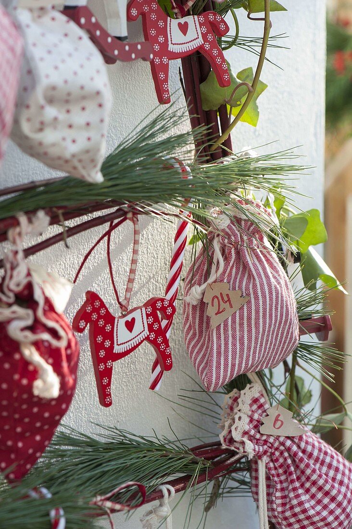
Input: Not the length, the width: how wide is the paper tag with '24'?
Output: Just about 31 millimetres.
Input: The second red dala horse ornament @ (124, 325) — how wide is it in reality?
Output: 70 millimetres or so.
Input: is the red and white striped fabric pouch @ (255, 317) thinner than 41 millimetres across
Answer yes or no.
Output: no
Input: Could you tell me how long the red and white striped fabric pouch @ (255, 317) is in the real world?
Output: I'd put the red and white striped fabric pouch @ (255, 317) at 150 millimetres.
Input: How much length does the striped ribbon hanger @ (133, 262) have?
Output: It measures roughly 75 millimetres.
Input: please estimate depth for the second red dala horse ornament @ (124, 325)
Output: The depth is 686 millimetres.
